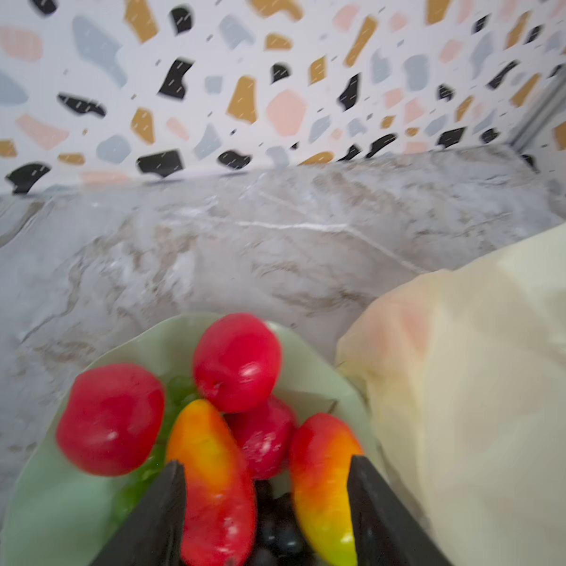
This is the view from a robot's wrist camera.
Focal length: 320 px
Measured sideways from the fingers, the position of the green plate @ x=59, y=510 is 121 mm to the left.
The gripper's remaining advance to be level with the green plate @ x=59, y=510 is 50 mm.
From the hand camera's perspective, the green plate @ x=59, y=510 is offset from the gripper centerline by 101 mm down.
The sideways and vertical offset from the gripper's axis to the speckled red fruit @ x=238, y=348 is 17 mm to the left and 30 mm down.
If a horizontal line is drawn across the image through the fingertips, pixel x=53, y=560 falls below it.
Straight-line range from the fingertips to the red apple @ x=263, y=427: 127 mm.
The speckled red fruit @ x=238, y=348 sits 107 mm from the gripper's fingertips.
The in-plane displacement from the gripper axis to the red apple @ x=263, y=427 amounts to 2 mm to the left and 86 mm down.
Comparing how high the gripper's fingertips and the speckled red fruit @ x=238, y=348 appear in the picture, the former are lower.
